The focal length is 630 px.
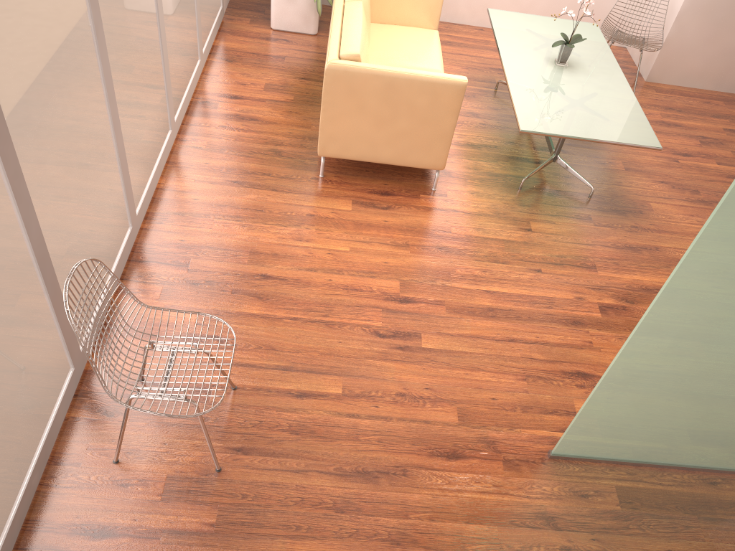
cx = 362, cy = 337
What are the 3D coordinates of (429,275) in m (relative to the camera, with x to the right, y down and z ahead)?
(0.40, -0.37, 3.81)

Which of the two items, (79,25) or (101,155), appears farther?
(101,155)

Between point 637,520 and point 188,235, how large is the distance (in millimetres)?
2846

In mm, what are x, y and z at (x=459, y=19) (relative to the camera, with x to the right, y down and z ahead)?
(953, -3146, 6264)

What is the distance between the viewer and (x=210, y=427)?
2.94m

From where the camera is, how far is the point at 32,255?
2385 millimetres

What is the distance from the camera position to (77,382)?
9.70 feet

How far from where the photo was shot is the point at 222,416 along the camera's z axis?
9.79 feet

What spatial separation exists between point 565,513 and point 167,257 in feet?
8.23

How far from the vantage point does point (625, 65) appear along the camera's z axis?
20.2ft

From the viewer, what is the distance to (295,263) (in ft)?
12.2

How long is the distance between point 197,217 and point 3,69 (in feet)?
6.07

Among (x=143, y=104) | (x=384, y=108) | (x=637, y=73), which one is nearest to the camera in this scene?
(x=143, y=104)

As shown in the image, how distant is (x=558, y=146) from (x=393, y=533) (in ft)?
10.3

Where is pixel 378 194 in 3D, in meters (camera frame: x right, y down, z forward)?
(0.11, -0.96, 4.28)

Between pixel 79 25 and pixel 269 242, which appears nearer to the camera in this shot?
pixel 79 25

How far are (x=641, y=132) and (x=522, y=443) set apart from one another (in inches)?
93.5

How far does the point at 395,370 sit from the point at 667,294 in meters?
1.44

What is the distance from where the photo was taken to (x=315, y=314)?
3484mm

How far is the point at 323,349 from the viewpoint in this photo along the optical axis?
3.33 metres

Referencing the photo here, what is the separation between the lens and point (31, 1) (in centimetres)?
219

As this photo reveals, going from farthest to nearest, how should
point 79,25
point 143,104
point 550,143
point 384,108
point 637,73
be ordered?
point 637,73 → point 550,143 → point 384,108 → point 143,104 → point 79,25
